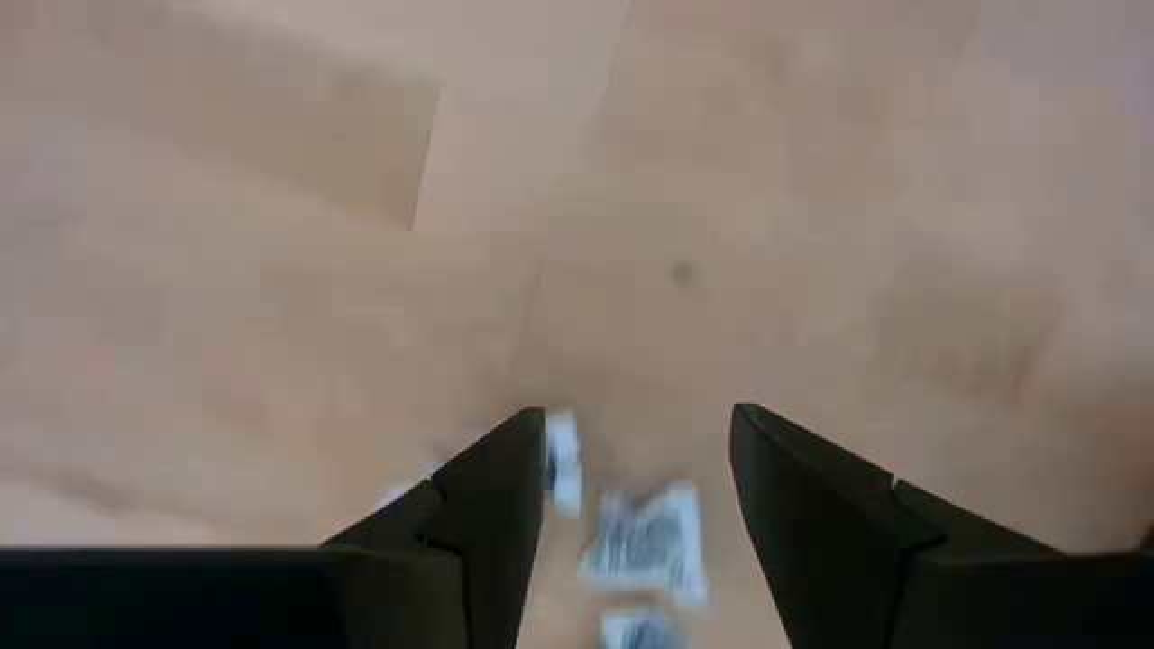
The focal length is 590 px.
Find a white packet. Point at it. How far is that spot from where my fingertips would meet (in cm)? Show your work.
Where the fingertips would meet: at (639, 426), depth ~ 10.9 cm
White packet: at (642, 556), depth ~ 21.4 cm
Ahead = object depth - fingertip depth = 21.4 - 10.9 = 10.5 cm
Right of the fingertips ~ 1.2 cm
Down from the fingertips ~ 6.6 cm
Total distance = sqrt(ahead**2 + right**2 + down**2) = sqrt(10.5**2 + 1.2**2 + 6.6**2) = 12.5 cm
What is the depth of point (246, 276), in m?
0.20
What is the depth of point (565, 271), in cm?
19.8
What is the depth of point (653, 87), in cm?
18.2
